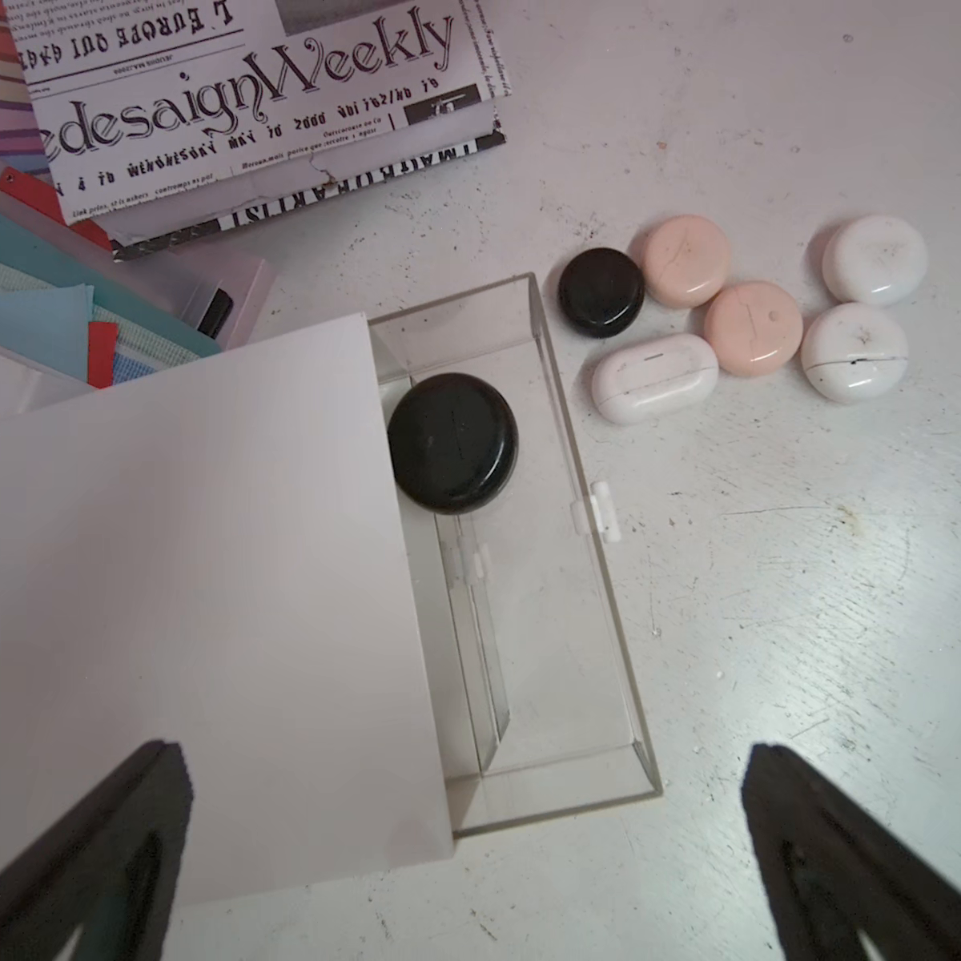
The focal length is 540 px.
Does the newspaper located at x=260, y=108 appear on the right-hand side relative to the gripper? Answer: Nope.
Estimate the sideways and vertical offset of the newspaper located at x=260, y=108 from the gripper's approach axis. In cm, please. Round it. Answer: left by 13 / up by 12
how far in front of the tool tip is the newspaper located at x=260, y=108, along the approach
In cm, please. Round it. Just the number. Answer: 29
